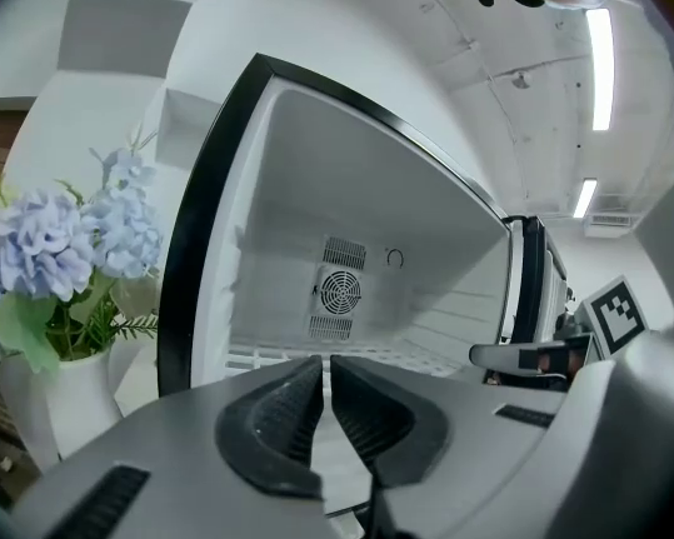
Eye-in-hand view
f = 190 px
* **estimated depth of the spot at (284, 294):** 29.6 cm.
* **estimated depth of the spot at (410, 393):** 6.5 cm.
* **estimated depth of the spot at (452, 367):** 28.4 cm.
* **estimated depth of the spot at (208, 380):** 8.9 cm.
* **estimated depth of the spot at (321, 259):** 32.0 cm.
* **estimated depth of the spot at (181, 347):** 7.6 cm.
